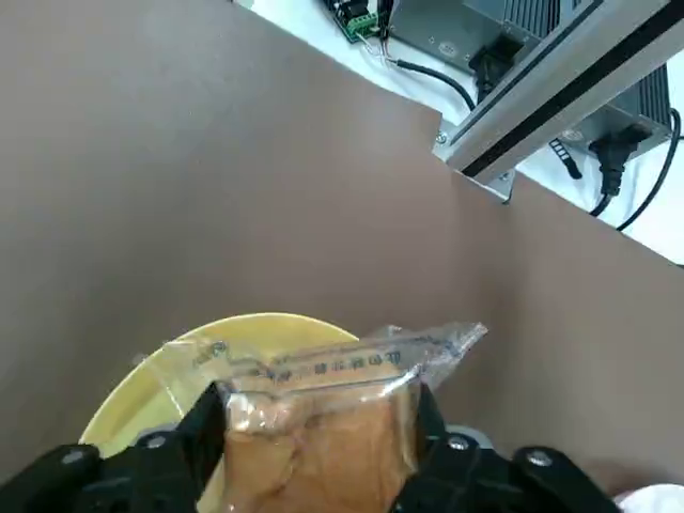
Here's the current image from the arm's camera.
In the gripper's own frame, what is the left/right and up/down move toward the aluminium rail at column 556, row 96?
=> right: 128 millimeters, up: 134 millimeters
What's the lateral misalignment of the yellow plate at column 140, row 395 relative to the jaws?
=> left: 94 millimeters
How far does the TCP still need to travel forward to reach the level of the aluminium rail at column 556, row 96?
=> 98 millimeters
Determine the axial distance between the fingertips and the yellow plate at column 140, row 395.
=> 46 millimeters
